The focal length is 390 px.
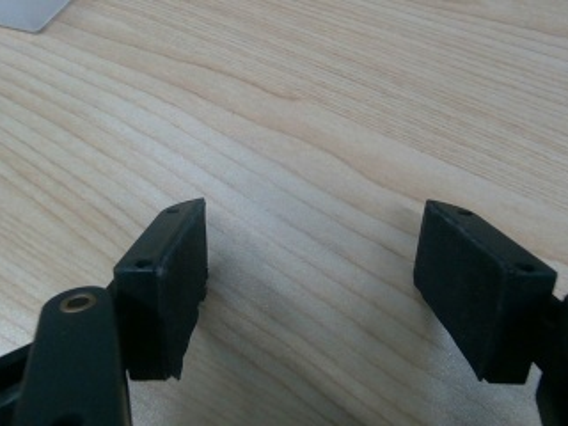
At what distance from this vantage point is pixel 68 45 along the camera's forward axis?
15.4cm

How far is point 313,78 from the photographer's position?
14.7 centimetres

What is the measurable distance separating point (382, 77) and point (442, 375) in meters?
0.105

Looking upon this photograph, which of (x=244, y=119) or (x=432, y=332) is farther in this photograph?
(x=244, y=119)

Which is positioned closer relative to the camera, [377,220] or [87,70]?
[377,220]

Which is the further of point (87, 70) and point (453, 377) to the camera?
point (87, 70)

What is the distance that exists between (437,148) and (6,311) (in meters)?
0.138

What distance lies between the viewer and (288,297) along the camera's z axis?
0.343 ft

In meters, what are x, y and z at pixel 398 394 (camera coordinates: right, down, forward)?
(0.027, 0.044, 0.093)

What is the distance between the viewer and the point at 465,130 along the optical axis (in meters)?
0.135

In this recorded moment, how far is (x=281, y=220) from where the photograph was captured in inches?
4.56

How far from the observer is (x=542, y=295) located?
64mm

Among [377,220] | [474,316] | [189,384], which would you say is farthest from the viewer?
[377,220]

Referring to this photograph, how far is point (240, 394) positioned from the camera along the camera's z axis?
9.2cm

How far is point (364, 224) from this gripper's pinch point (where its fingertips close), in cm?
1.9

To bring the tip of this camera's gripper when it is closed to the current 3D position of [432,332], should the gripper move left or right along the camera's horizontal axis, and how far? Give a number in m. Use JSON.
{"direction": "right", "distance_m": 0.032}

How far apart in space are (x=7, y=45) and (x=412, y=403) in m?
0.194

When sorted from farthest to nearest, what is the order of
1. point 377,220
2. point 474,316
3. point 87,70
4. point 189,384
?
1. point 87,70
2. point 377,220
3. point 189,384
4. point 474,316

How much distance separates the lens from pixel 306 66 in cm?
15.0

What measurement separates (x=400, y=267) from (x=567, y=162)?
71mm

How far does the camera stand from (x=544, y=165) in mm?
128

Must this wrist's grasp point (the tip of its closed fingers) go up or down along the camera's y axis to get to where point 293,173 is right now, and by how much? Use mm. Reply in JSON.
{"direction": "up", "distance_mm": 19}

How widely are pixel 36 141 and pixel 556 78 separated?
192 millimetres

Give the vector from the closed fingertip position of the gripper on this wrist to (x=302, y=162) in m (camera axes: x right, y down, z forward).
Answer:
(0.000, -0.023, 0.014)

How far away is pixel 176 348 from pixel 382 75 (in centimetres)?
12.4

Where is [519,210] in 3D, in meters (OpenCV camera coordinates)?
(0.072, -0.001, 0.119)

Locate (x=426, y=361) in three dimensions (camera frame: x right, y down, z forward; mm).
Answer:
(36, 37, 97)
